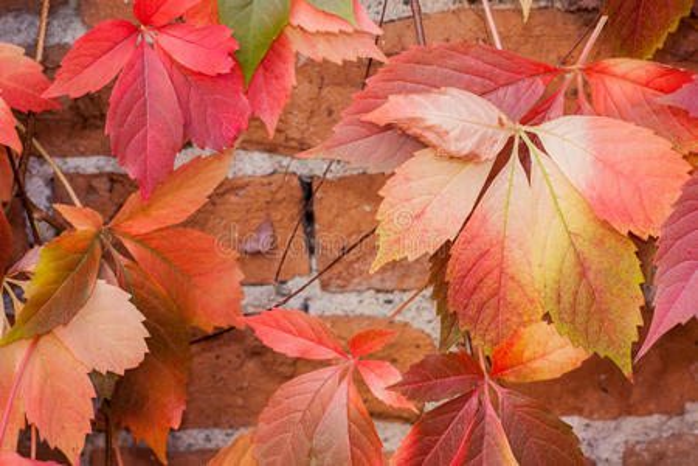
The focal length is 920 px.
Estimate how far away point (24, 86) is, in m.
0.470
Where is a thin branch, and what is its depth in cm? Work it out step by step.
Location: (297, 291)
Edges: (190, 344), (376, 227)
Apparent span = sqrt((376 - 190)^2 + (344 - 227)^2) = 220 px
True span ≈ 12.5 cm
Depth = focal length * true span / apparent span = 920 * 12.5 / 220 = 52.3 cm
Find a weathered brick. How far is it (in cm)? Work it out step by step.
Location: (219, 216)
Edges: (55, 182), (303, 235)
Apparent span = sqrt((303 - 55)^2 + (235 - 182)^2) = 254 px
True span ≈ 14.5 cm
Depth = focal length * true span / apparent span = 920 * 14.5 / 254 = 52.5 cm
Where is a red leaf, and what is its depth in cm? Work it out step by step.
Location: (425, 76)
Edges: (304, 154), (559, 70)
Apparent span = sqrt((559 - 304)^2 + (154 - 70)^2) = 268 px
True span ≈ 12.6 cm
Depth = focal length * true span / apparent span = 920 * 12.6 / 268 = 43.3 cm
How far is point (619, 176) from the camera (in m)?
0.408
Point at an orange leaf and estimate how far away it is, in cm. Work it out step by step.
Location: (172, 196)
Edges: (118, 232), (231, 157)
Apparent span = sqrt((231 - 118)^2 + (232 - 157)^2) = 136 px
True span ≈ 6.9 cm
Depth = focal length * true span / apparent span = 920 * 6.9 / 136 = 46.7 cm
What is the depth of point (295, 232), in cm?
52.7
